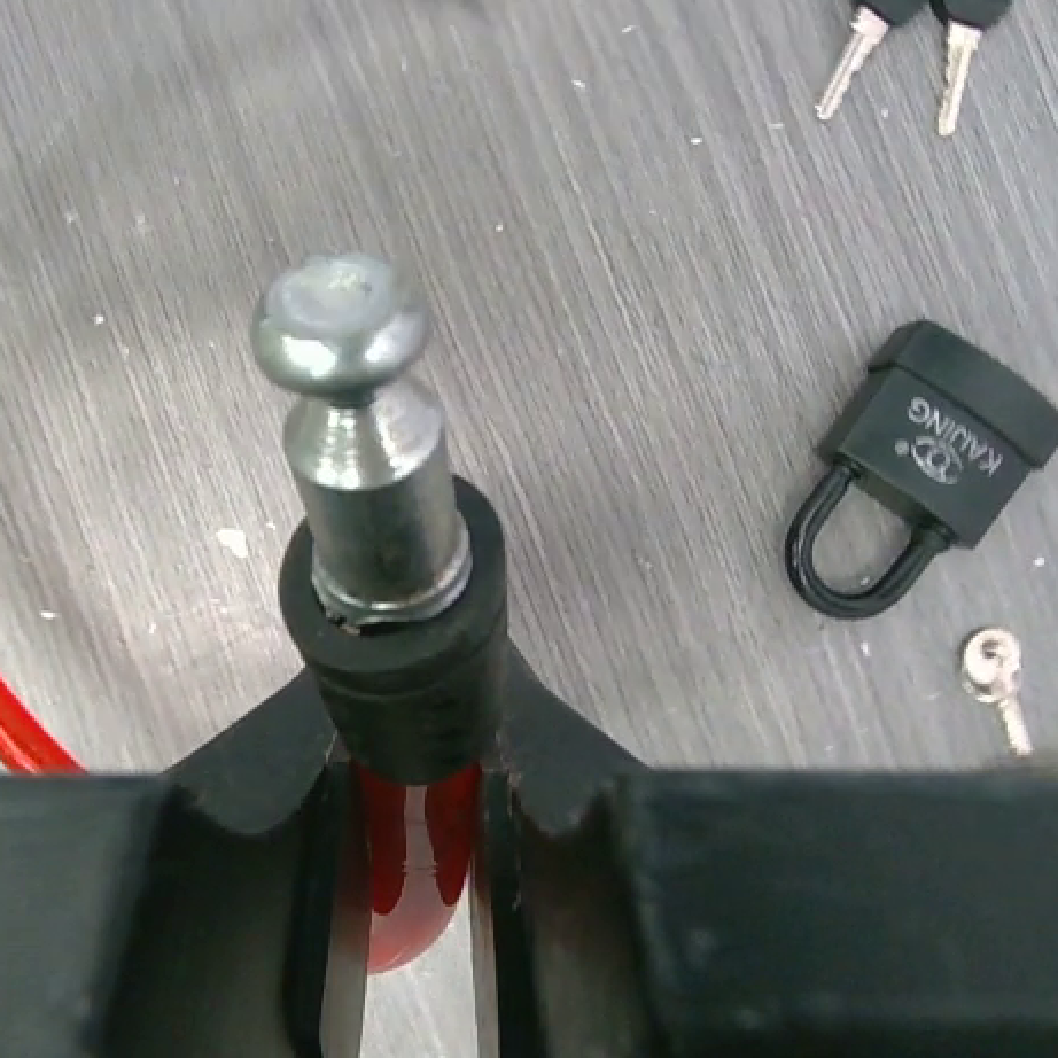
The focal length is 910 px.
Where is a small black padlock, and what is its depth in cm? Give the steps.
Position in the image: (944, 430)
Endpoints: (804, 597), (999, 362)
Size in the image = √((999 − 804)² + (597 − 362)²) = 305 px
True size ≈ 8.8 cm
Distance from the camera = focal length × true size ÷ size in the image = 910 × 8.8 ÷ 305 = 26.3 cm
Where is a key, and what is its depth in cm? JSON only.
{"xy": [893, 1], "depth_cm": 28.6}
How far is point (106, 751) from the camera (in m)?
0.283
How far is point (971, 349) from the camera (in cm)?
26.1
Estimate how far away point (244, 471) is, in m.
0.286
